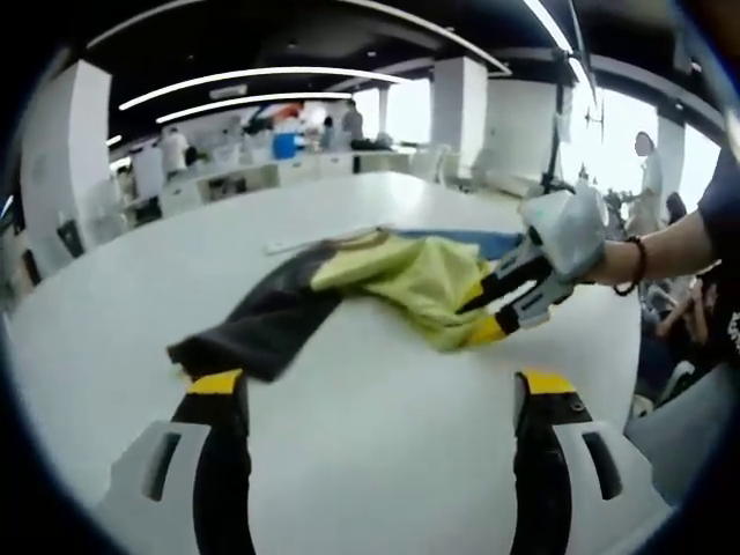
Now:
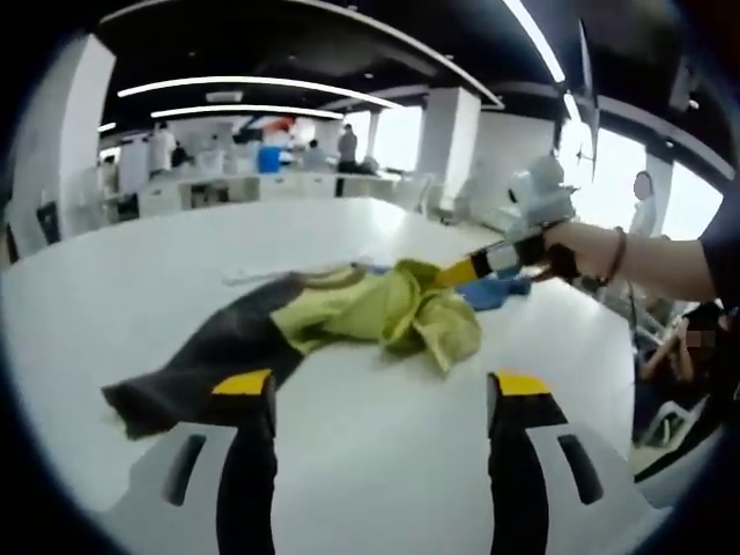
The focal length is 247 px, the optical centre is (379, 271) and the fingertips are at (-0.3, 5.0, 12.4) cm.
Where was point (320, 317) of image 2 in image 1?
[354, 275]
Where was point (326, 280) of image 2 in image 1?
[355, 243]
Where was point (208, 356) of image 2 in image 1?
[264, 309]
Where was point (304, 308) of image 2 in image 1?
[339, 267]
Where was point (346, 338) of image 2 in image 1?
[377, 291]
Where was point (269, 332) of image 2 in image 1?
[311, 288]
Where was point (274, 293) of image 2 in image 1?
[311, 257]
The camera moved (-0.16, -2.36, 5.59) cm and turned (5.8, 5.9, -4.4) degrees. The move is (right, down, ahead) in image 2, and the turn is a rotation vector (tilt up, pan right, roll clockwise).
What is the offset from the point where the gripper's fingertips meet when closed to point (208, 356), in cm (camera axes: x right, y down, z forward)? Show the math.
Same point in image 1: (264, 309)
Lens distortion: too large to triangulate
Depth by eye ≈ 19.3 cm
Right of the camera ≈ -17.1 cm
Down from the camera ≈ 8.5 cm
From the fingertips = (right, down, depth) - fingertips = (-17.1, 8.5, 19.3) - (-0.3, 5.0, 12.4) = (-16.8, 3.5, 6.9) cm
Between the fingers? no
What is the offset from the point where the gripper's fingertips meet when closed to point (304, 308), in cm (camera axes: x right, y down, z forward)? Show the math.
Same point in image 1: (339, 267)
Lens distortion: too large to triangulate
Depth by eye ≈ 25.3 cm
Right of the camera ≈ -8.0 cm
Down from the camera ≈ 3.9 cm
From the fingertips = (right, down, depth) - fingertips = (-8.0, 3.9, 25.3) - (-0.3, 5.0, 12.4) = (-7.7, -1.1, 12.9) cm
Between the fingers? no
